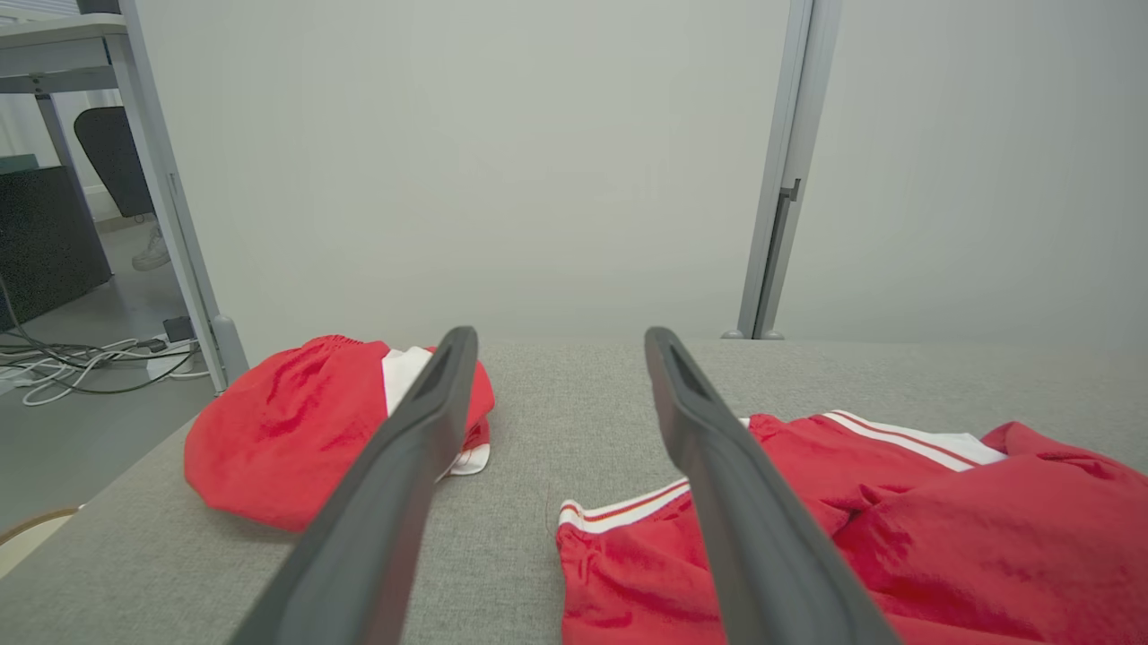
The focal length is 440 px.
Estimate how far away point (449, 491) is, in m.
0.269
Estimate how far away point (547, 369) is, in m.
0.409
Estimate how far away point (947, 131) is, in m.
0.628
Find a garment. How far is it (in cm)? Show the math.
Location: (281, 435)
Edge pixels: (223, 510), (351, 339)
Size in the image = √((351 − 223)² + (510 − 339)²) = 214 px
Physical size ≈ 13.8 cm
Distance from the camera = focal length × physical size / size in the image = 440 × 13.8 / 214 = 28.4 cm
